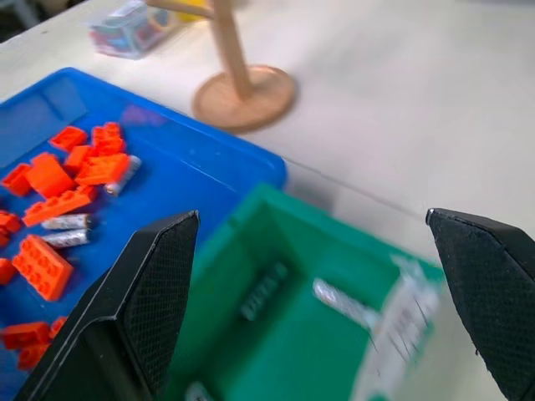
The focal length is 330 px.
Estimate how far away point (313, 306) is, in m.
0.23
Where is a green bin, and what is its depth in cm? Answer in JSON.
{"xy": [276, 352], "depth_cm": 21.2}
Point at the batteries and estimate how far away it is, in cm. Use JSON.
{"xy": [68, 220], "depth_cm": 30.5}
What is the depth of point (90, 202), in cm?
33.1
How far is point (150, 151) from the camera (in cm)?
36.3
